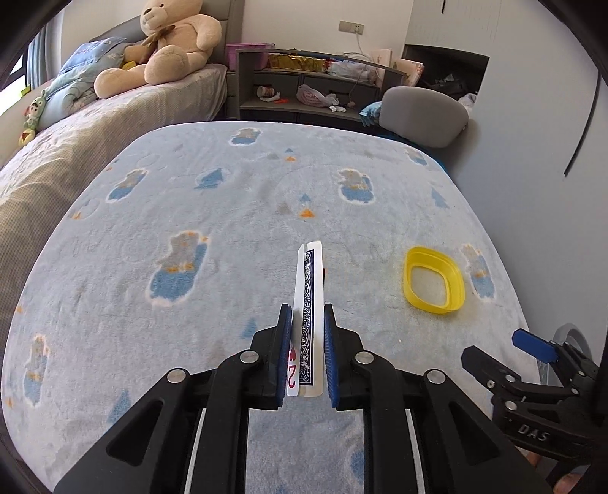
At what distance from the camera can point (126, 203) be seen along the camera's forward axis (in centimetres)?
24.4

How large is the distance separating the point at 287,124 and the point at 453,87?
1238 mm

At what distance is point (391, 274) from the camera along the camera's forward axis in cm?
22.1

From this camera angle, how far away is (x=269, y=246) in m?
0.225

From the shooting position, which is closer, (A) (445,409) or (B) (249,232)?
(A) (445,409)

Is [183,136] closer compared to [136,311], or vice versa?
[136,311]

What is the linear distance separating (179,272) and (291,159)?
0.237 m

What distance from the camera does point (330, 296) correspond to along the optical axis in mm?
198

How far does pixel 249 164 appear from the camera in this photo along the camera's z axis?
1.038ft

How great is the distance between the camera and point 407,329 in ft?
0.608

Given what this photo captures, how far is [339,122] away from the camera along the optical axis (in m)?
1.004

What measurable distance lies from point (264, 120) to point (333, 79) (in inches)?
20.60

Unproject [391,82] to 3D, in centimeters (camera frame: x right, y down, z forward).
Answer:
(46.3, -94.9, 92.6)

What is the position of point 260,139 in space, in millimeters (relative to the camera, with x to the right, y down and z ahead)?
(-81, -215, 375)

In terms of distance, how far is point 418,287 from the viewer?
21.4 cm

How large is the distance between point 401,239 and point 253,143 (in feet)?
0.952

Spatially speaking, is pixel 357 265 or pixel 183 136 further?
pixel 183 136

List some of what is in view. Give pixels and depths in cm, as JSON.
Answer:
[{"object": "blanket", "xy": [190, 213], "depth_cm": 24.2}]
